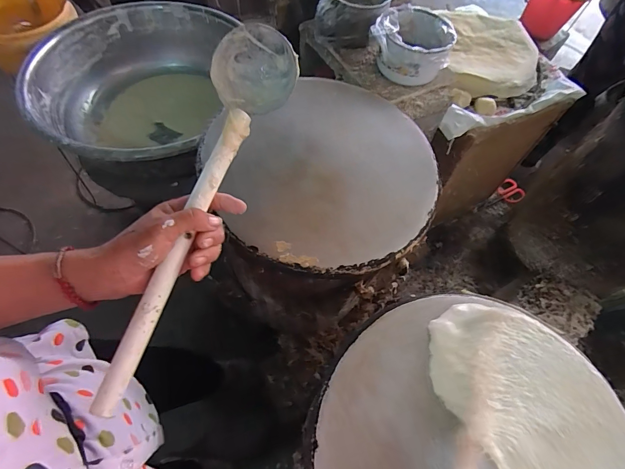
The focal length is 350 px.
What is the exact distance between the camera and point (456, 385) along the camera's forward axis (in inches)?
15.96

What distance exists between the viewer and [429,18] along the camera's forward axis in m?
0.74

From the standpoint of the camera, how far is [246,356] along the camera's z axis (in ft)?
3.80

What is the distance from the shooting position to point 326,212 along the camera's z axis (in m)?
0.52

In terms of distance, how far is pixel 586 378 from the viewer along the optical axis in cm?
43.5

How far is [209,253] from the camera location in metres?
0.33

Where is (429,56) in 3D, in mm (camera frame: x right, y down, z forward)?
(229, -347, 672)

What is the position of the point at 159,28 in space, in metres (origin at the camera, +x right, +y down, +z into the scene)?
(-0.448, -0.603, 1.012)

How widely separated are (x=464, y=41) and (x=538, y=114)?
0.30 m

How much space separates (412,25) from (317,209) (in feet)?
1.71

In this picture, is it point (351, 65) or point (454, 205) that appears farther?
point (454, 205)

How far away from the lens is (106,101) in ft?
3.39

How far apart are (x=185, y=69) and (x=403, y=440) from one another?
1144mm

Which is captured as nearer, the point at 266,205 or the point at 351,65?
the point at 266,205

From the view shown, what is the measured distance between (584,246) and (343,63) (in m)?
0.72

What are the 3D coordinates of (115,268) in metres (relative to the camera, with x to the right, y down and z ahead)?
(-0.172, 0.030, 0.301)

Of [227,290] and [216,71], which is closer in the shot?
[216,71]

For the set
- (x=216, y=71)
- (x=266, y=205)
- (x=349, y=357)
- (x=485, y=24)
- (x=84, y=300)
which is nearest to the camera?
(x=84, y=300)

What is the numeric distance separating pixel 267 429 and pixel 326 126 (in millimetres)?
968

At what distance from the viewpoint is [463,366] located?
1.350 ft

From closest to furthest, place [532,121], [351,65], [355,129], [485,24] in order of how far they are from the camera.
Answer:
1. [355,129]
2. [351,65]
3. [532,121]
4. [485,24]

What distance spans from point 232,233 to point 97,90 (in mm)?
841

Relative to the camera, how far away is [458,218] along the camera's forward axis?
51.13 inches
